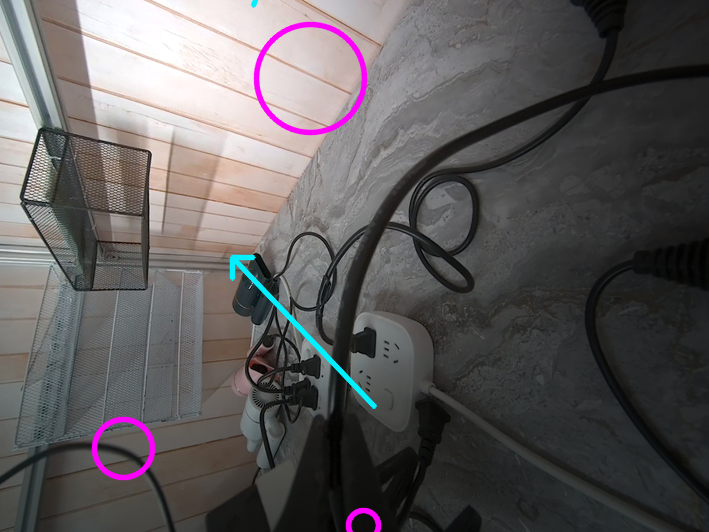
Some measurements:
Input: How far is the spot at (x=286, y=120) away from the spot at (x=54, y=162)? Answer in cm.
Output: Looks like 33.6cm.
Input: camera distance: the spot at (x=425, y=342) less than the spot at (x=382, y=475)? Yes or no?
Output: no
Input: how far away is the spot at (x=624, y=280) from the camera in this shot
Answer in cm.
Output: Close to 18.0cm.
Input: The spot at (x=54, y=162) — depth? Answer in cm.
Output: About 39.0cm from the camera.
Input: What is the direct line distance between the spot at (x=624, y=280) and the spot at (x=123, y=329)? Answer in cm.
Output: Approximately 86.0cm.
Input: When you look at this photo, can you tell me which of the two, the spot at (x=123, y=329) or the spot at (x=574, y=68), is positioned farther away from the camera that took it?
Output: Looks like the spot at (x=123, y=329).
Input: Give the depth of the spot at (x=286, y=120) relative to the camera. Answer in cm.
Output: About 49.9cm from the camera.
